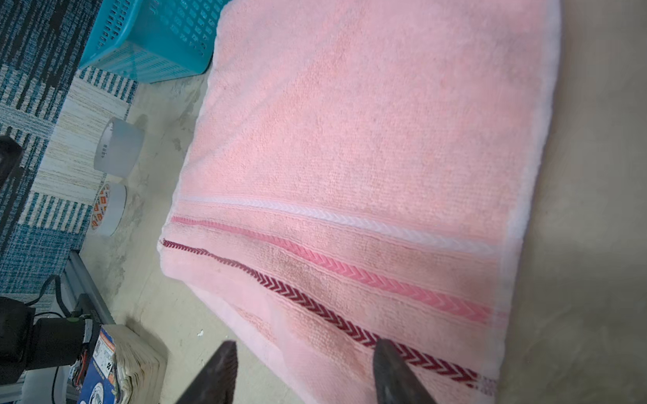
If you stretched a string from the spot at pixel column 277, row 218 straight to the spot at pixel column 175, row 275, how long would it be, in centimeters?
I'd say 14.7 centimeters.
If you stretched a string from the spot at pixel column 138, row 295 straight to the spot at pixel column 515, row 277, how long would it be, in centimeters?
I'd say 39.8 centimeters.
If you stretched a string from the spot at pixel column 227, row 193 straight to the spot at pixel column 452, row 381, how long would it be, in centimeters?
I'd say 20.5 centimeters.
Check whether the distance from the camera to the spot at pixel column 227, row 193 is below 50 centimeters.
Yes
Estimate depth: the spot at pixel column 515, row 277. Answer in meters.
About 0.123 meters from the camera.
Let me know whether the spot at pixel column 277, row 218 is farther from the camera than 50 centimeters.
No
